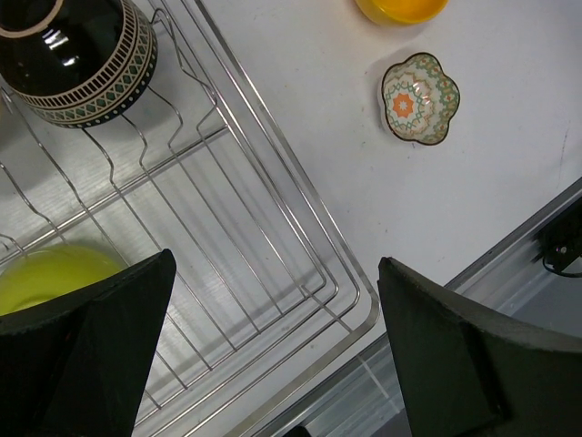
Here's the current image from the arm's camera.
Does the right side of the frame lie nearer to the scalloped patterned bowl at x=419, y=96 than the left side does?
Answer:
yes
Is a small rightward camera yaw a good way to centre the scalloped patterned bowl at x=419, y=96?
Answer:
yes
